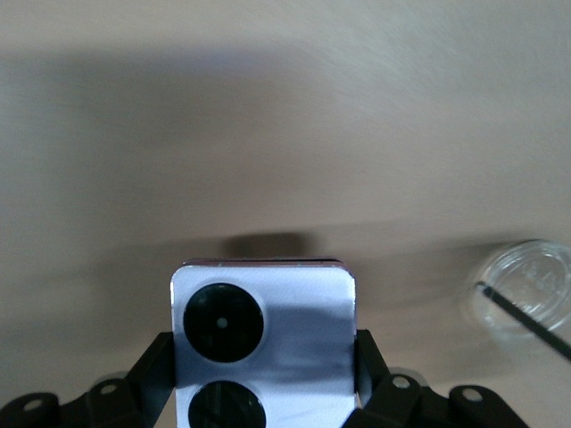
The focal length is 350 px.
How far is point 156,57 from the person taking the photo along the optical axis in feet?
0.47

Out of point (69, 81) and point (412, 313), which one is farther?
point (412, 313)

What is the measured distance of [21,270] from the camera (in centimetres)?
17.3

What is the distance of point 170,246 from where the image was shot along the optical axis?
17.4 cm

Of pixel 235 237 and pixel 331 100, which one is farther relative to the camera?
pixel 235 237

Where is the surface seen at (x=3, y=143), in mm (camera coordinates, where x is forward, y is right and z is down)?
(150, -125, -32)

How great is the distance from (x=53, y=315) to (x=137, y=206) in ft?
0.27

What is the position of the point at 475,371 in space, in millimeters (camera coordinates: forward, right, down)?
(220, 121, 100)

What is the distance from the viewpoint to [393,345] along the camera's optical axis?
207mm

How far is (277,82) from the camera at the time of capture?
0.488ft

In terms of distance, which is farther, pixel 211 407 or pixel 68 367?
pixel 68 367

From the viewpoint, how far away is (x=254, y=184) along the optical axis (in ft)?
0.54

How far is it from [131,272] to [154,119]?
7.9cm

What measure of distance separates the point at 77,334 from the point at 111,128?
0.12 metres

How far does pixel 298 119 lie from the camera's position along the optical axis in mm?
155

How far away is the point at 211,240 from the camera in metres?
0.17

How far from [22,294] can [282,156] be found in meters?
0.15
